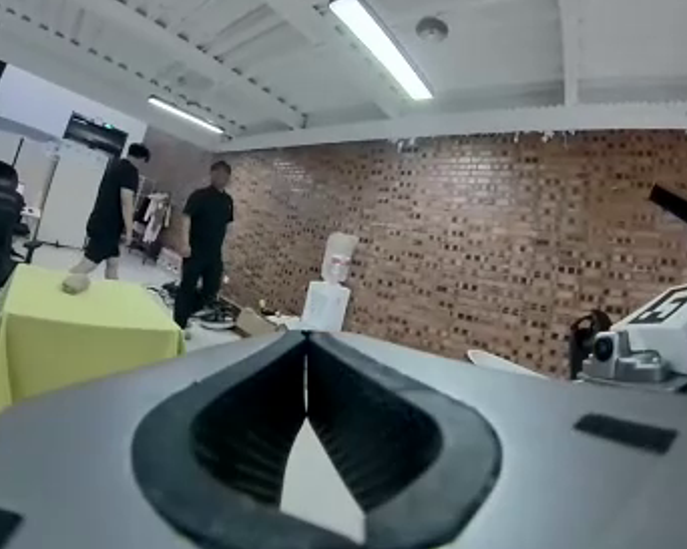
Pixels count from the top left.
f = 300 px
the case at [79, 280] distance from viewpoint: 0.97 m
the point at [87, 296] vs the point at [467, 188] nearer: the point at [87, 296]
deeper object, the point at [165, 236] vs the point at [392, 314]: the point at [165, 236]
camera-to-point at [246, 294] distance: 4.10 m
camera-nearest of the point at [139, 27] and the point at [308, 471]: the point at [308, 471]
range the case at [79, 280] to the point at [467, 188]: 2.81 m
